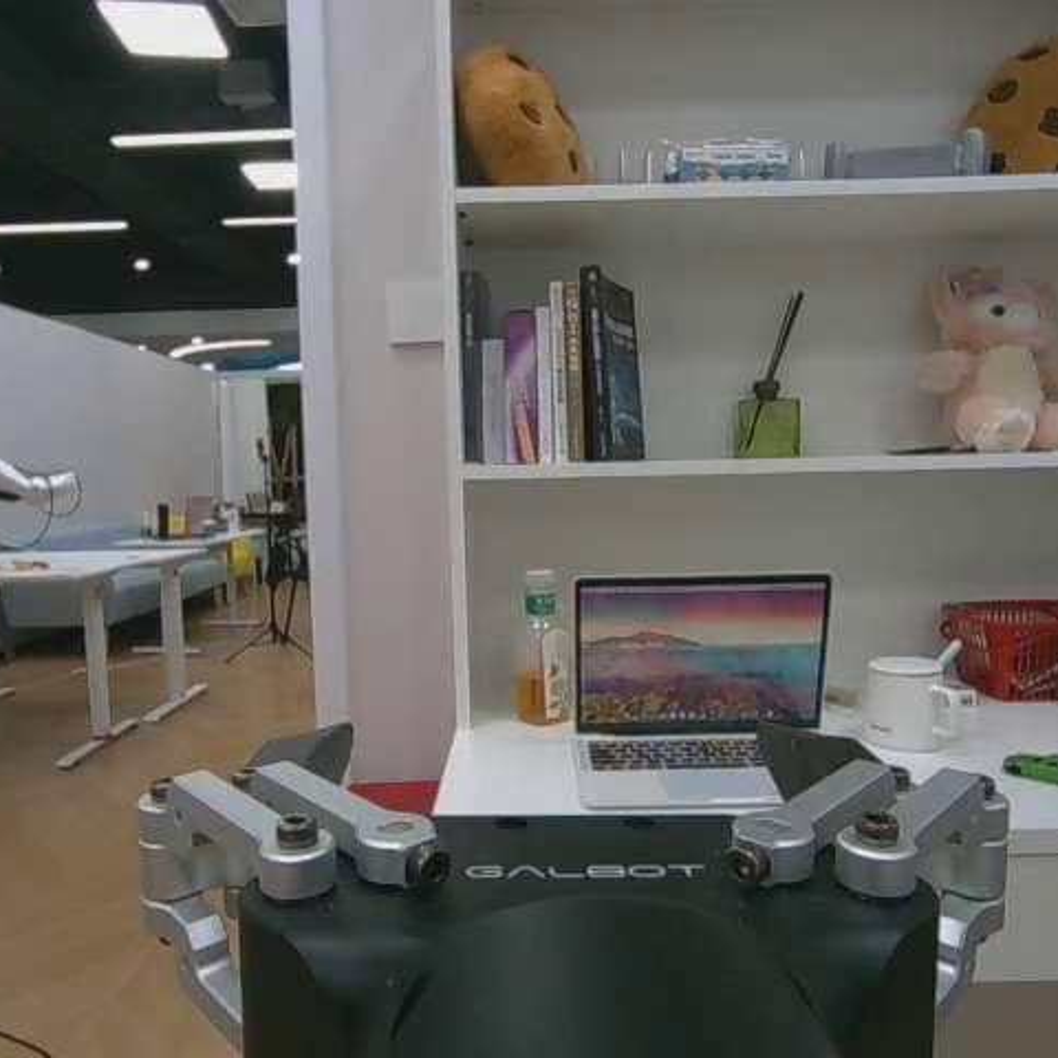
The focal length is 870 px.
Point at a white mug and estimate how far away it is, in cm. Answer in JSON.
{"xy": [913, 715], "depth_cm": 99.2}
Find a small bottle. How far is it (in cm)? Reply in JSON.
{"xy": [541, 688], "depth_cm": 113.1}
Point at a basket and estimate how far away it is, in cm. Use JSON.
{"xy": [1021, 655], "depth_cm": 117.2}
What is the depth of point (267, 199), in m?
6.508
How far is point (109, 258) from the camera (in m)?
6.283
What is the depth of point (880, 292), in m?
1.297
